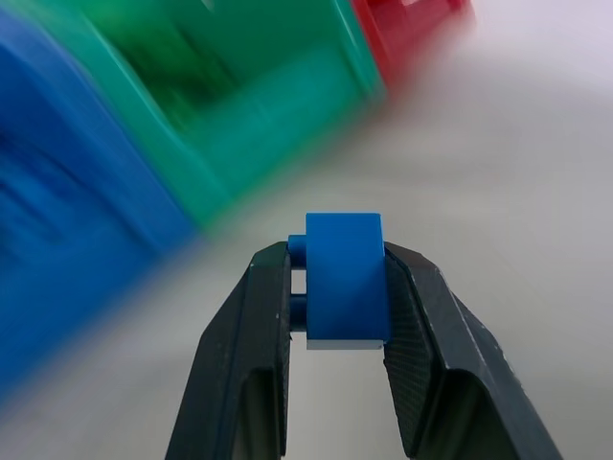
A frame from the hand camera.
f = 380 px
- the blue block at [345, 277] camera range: 0.082 meters
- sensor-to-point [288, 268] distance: 0.083 meters
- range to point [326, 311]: 0.080 meters
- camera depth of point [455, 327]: 0.064 meters
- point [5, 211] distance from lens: 0.151 meters
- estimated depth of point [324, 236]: 0.087 meters
